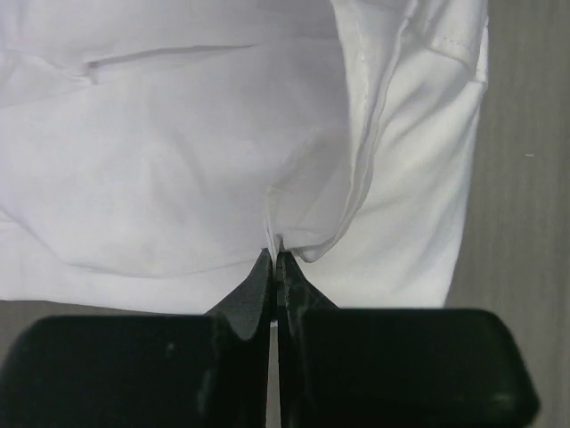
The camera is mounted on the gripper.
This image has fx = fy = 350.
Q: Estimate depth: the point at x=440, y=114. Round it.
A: 9 inches
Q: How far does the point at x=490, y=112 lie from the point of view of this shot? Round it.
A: 9 inches
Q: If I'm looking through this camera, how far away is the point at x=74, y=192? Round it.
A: 11 inches
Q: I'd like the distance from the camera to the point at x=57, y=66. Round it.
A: 11 inches
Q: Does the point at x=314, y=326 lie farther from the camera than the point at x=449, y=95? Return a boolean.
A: false
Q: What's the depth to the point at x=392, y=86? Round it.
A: 8 inches
